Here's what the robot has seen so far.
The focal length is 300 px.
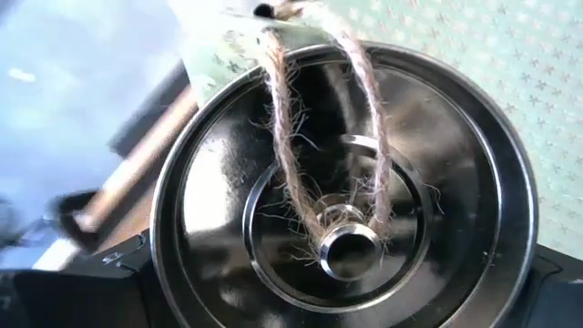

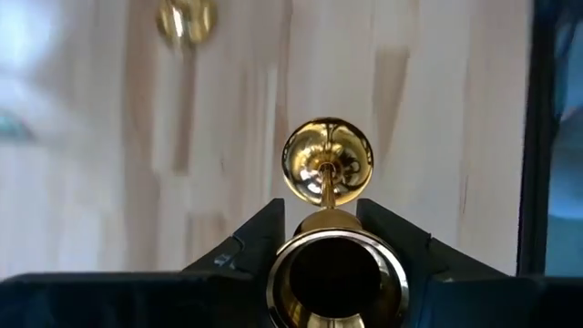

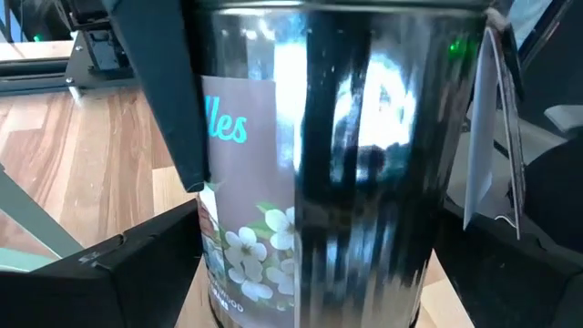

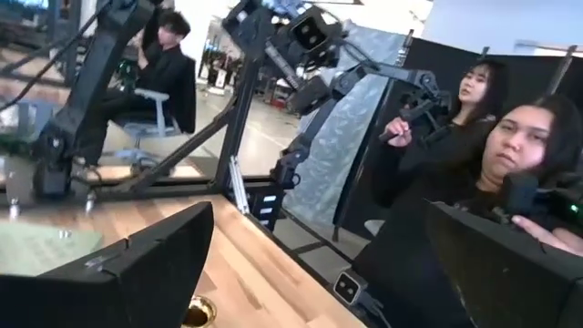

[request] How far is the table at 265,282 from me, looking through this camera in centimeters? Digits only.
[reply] 53.0
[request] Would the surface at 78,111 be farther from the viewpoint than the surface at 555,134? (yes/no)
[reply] no
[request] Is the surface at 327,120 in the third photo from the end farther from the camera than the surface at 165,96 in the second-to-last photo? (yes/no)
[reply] yes
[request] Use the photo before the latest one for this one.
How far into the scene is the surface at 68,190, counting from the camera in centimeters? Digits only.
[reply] 32.0
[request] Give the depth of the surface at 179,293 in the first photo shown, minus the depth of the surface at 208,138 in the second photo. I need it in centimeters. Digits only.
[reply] -23.6
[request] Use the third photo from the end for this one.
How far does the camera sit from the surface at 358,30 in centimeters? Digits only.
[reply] 28.5
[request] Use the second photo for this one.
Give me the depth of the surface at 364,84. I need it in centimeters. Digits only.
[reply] 28.3
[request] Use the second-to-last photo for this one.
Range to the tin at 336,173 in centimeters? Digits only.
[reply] 6.3
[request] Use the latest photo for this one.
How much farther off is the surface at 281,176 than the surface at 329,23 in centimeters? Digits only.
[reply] 52.0
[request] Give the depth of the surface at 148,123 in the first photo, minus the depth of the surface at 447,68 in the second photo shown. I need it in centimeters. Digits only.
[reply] 10.4
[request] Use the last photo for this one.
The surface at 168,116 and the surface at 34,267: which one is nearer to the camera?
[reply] surface at 34,267
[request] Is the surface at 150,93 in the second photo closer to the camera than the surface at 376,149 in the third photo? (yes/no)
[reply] no
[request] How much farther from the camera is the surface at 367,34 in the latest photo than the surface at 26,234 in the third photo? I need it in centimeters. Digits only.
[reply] 183.2
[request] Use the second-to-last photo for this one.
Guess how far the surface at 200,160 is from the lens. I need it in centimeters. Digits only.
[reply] 6.9
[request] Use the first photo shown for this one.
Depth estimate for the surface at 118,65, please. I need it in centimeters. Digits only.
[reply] 37.8
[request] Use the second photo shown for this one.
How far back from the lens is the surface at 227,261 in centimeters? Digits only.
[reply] 6.4
